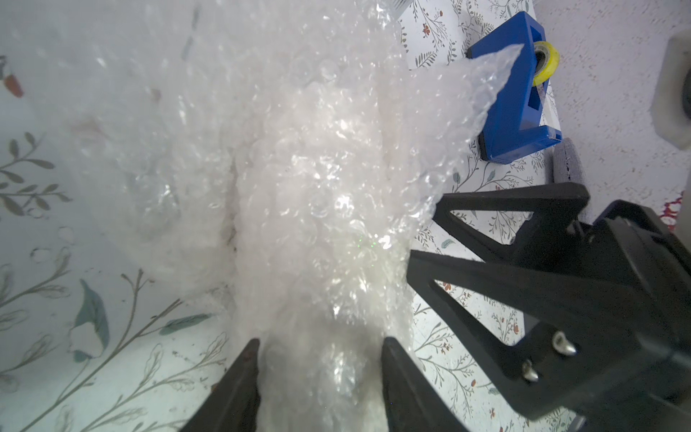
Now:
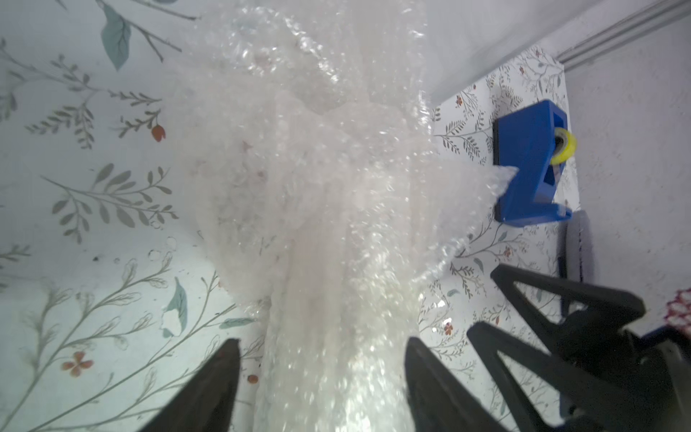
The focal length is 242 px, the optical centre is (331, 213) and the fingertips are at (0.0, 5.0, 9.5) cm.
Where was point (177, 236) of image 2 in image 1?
[75, 224]
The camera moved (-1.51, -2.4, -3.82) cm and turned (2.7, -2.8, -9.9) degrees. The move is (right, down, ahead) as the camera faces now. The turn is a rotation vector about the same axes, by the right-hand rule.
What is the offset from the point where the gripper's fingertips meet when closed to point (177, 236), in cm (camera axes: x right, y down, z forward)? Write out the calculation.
Same point in image 1: (75, 224)
Lens distortion: small
With the camera's turn undone = (75, 224) rotated by (-2.7, 2.8, 9.9) degrees = (100, 193)
Shift in x = 100 - 177 = -77 px
Pixels from centre = 100 - 331 = -231 px
Depth = (focal length · move right - pixels from centre · move ahead) / shift = (242 · (-1.51) - (-231) · (-3.82)) / (-77) = (-365.42 - 882.42) / (-77) = -1247.84 / (-77) = 16.2 cm
Right of the camera ≈ -10.2 cm
Down from the camera ≈ 1.4 cm
Offset = (right, down, depth) - fingertips = (-10.2, 1.4, 16.2) - (0.0, 5.0, 9.5) = (-10.2, -3.6, 6.7) cm
Between the fingers? no
